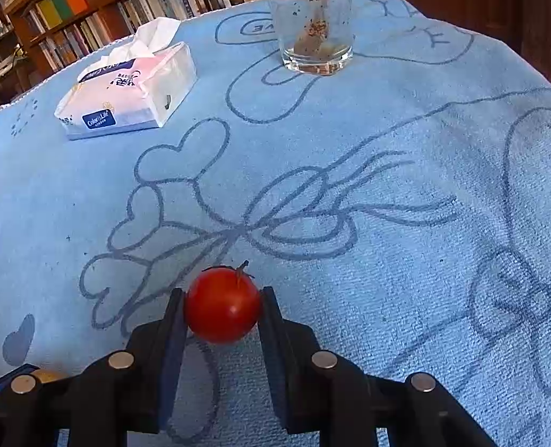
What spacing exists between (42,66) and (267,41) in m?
1.982

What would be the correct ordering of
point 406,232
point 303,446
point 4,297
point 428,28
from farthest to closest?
point 428,28 → point 4,297 → point 406,232 → point 303,446

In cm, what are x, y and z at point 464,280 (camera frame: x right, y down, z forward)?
(8.8, 2.6, 13.2)

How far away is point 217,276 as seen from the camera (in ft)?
0.370

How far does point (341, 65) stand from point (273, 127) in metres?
0.104

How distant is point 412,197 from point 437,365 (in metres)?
0.088

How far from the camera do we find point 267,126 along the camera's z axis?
0.226m

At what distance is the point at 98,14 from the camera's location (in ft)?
3.822

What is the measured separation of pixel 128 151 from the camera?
0.811 ft

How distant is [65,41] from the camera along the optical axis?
1.354m

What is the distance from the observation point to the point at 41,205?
0.759 feet

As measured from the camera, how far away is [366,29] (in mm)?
302

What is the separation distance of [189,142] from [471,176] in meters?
0.193

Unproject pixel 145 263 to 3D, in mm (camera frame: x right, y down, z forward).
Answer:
(-73, 23, 175)

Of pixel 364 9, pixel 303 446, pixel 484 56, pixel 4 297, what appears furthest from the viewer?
pixel 364 9

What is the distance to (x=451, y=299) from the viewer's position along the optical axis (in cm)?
12.9

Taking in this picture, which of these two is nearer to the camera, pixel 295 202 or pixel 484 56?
pixel 295 202

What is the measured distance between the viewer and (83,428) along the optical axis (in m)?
0.050

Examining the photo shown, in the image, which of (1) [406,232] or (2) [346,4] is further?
(2) [346,4]

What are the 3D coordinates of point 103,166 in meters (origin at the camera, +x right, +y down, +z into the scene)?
(-0.141, -0.047, 0.243)

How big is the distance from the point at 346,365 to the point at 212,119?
0.702 ft

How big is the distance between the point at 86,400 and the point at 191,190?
157mm

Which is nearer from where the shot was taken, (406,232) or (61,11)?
(406,232)
